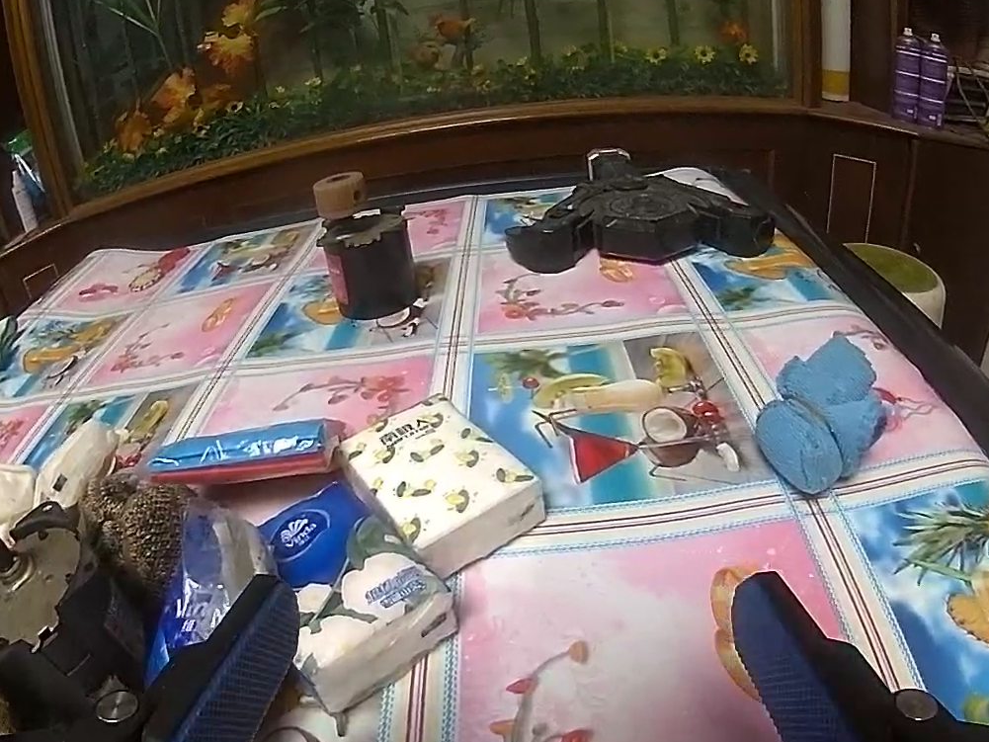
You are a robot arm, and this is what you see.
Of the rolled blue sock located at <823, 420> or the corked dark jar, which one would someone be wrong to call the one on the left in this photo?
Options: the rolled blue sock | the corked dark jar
the rolled blue sock
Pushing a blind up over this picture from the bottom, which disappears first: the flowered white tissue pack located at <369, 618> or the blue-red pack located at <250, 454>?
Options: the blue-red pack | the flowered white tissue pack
the flowered white tissue pack
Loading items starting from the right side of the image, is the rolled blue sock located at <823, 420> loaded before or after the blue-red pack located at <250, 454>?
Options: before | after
before
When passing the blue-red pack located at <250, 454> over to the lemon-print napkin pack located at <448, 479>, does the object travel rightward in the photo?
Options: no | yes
yes
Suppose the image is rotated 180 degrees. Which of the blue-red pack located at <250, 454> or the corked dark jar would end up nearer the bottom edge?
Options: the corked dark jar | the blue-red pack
the corked dark jar
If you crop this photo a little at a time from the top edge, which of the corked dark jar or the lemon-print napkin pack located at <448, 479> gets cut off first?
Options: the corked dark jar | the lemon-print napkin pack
the corked dark jar
